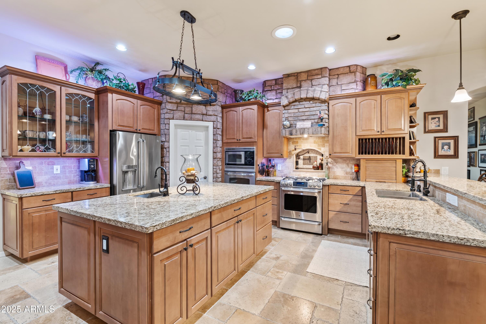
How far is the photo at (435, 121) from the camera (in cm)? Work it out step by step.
Edges: (423, 122), (447, 121)
Real size ≈ 38.4 cm
Size in the image = sqrt((447 - 423)^2 + (122 - 121)^2) = 24 px
Focal length ≈ 230 px
Depth = focal length * real size / size in the image = 230 * 38.4 / 24 = 368.0 cm
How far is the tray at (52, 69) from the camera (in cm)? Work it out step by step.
Edges: (35, 56), (69, 80)
Real size ≈ 60.0 cm
Size in the image = sqrt((69 - 35)^2 + (80 - 56)^2) = 42 px
Depth = focal length * real size / size in the image = 230 * 60.0 / 42 = 328.6 cm
